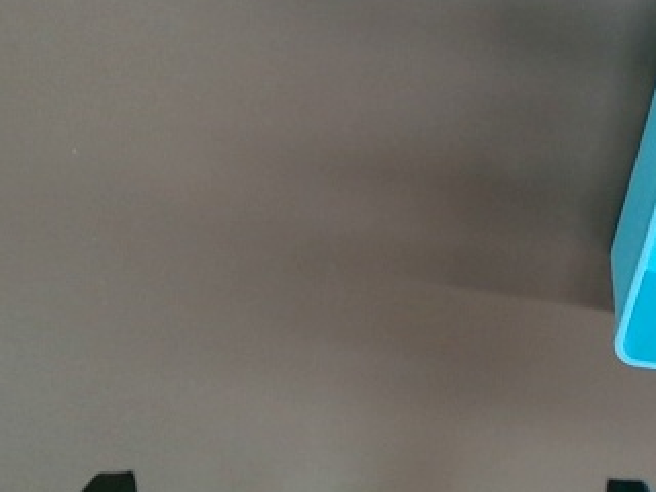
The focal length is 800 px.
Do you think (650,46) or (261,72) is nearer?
(650,46)

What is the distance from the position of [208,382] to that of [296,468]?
0.10 m

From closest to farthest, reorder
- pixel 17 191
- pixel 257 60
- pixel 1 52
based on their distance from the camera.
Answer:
pixel 257 60 → pixel 1 52 → pixel 17 191

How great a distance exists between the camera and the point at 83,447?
2.195ft

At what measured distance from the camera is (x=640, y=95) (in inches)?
17.82

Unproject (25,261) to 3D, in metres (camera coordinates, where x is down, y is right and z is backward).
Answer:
(0.010, -0.212, -0.594)

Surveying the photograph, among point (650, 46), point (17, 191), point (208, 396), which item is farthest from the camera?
point (208, 396)

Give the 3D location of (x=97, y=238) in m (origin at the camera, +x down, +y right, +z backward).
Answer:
(-0.006, -0.158, -0.574)

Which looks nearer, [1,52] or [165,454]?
[1,52]

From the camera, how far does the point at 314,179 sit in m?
0.52

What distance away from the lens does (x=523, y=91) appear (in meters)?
0.47

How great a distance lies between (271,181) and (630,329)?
244mm

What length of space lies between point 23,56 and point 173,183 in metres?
0.12

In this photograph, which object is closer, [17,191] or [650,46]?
[650,46]

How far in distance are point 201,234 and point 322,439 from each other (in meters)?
0.19

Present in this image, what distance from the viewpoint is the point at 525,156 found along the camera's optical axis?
0.48 metres

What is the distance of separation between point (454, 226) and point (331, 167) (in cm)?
8.9

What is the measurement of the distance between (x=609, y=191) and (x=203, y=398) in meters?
0.34

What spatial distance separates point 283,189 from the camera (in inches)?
20.78

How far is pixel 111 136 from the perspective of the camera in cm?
53.4

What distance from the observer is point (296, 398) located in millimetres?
606

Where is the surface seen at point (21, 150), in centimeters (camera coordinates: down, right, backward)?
(-6.4, -20.1, -55.2)

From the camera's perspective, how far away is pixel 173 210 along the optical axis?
550 mm
